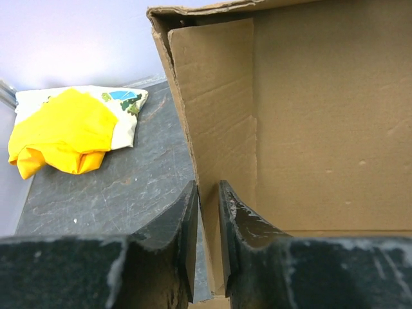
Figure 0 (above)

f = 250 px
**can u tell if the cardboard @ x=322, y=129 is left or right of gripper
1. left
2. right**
2.

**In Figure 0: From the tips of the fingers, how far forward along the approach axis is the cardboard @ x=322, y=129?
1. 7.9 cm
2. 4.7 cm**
2.

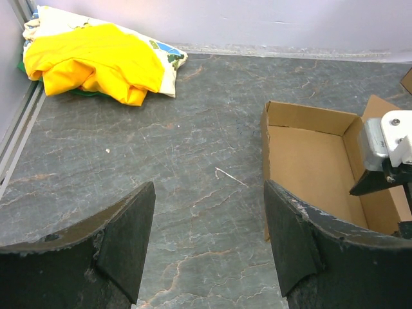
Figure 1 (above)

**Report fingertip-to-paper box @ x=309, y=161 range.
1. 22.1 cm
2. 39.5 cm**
2.

